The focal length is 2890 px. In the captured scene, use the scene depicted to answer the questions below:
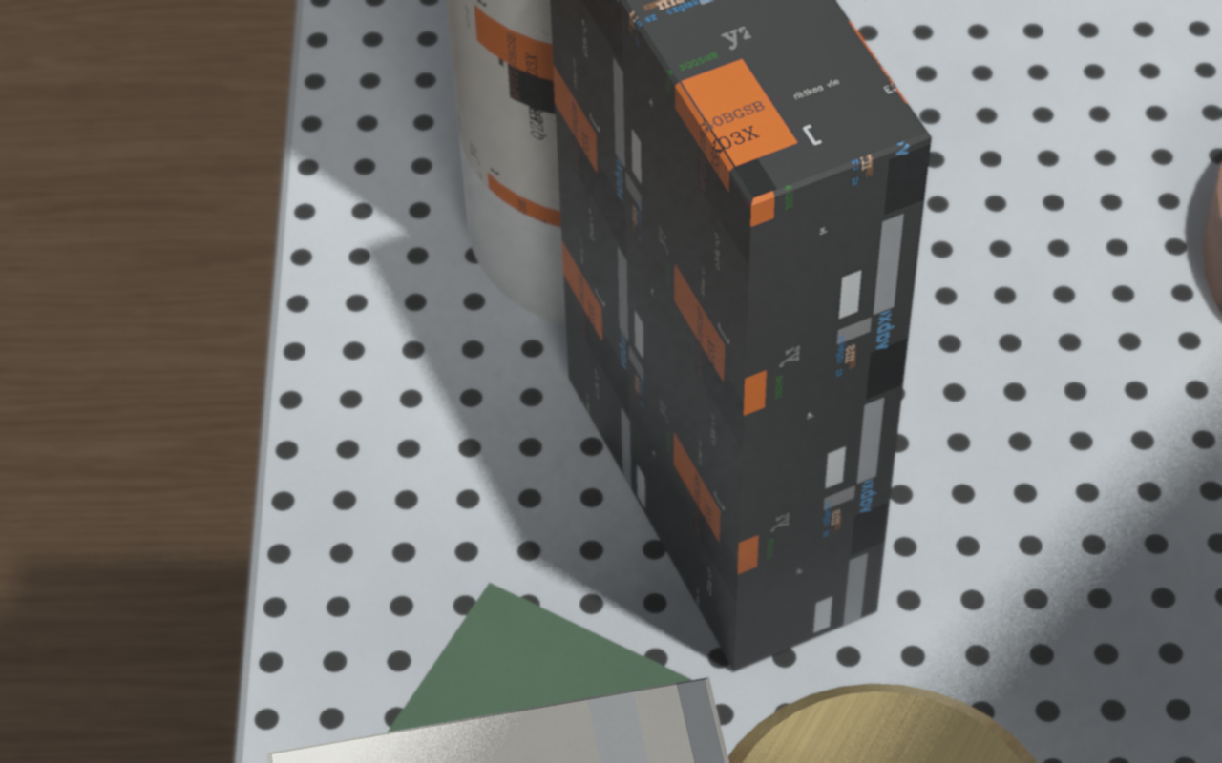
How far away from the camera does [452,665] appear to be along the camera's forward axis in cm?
63.2

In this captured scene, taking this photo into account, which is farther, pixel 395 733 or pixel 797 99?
pixel 797 99

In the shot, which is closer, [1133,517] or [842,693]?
[842,693]

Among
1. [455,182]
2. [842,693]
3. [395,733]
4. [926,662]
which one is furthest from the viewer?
[455,182]

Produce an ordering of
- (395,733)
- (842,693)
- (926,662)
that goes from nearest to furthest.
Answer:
1. (395,733)
2. (842,693)
3. (926,662)

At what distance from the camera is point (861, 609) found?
0.68 m

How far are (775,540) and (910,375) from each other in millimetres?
103

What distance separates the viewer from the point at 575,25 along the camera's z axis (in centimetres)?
59.6

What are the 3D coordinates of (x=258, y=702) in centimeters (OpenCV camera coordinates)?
(-8.2, 7.4, 66.9)

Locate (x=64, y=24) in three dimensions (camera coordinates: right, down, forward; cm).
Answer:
(-36.4, -23.8, 192.2)

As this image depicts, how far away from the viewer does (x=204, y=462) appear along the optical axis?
1.72 metres

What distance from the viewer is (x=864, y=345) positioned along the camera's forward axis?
585 millimetres

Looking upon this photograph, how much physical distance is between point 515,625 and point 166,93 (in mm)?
1300

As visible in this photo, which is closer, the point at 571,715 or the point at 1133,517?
the point at 571,715

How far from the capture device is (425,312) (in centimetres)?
73.3

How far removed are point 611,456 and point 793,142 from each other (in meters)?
0.18

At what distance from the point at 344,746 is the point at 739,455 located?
184 mm

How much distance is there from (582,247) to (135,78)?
128.4 centimetres

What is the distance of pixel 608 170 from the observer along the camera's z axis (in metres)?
0.61

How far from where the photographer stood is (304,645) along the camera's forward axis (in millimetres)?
677

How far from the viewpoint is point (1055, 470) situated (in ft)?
2.30

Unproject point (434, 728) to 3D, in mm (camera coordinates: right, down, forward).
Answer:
(-26, 52, 433)
